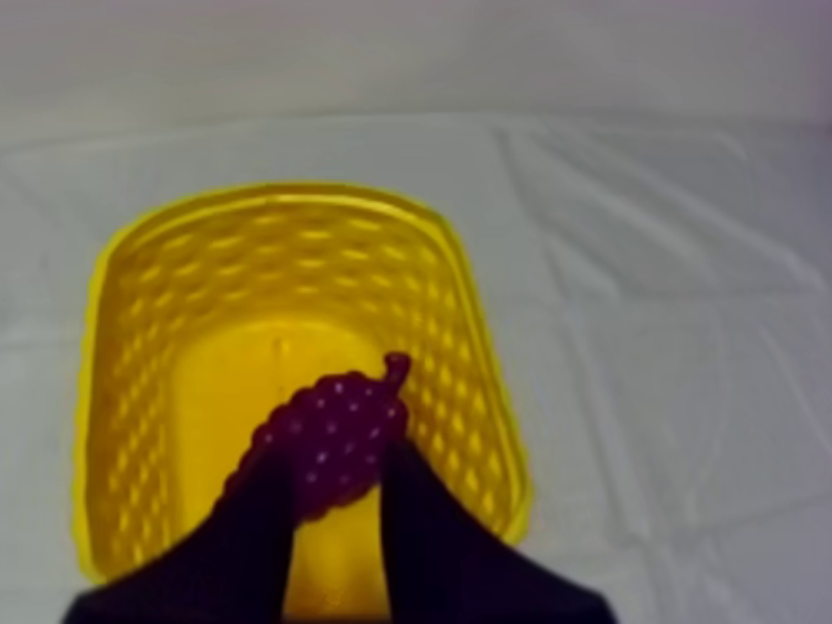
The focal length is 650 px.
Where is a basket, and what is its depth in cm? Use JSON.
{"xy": [137, 332], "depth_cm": 33.0}
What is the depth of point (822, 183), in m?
0.54
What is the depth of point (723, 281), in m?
0.45
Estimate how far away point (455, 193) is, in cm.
47.7
